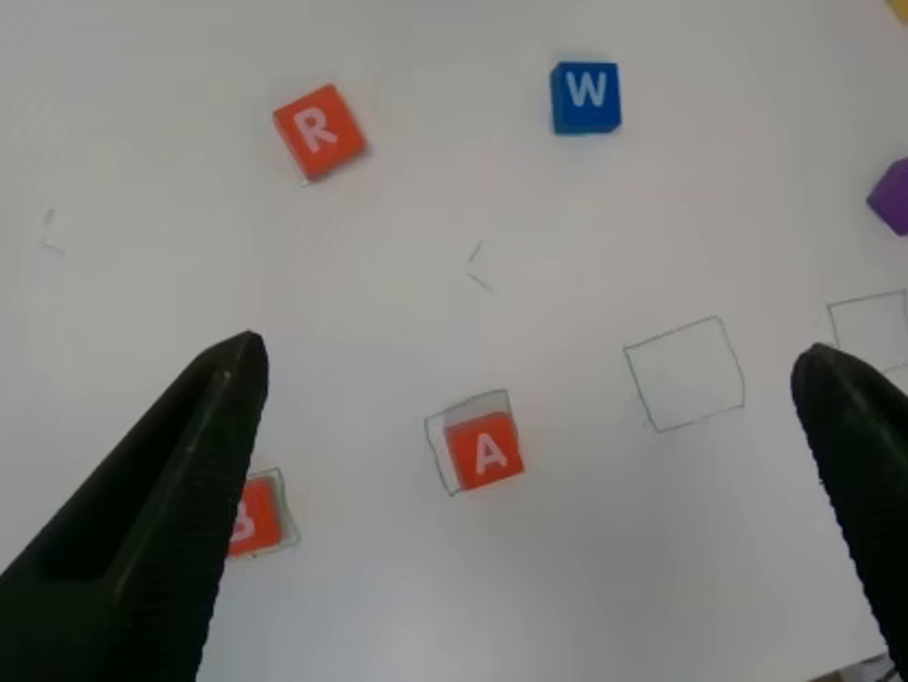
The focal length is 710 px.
Q: Which item is narrower across in real life, the square at (684, 362) or the block at (586, 112)?
A: The block
Q: what's the camera-frame offset from the square at (684, 362) to the block at (586, 112) (left/right, up/down, forward/back)? Measure in mm.
A: Left 56 mm, up 117 mm and back 32 mm
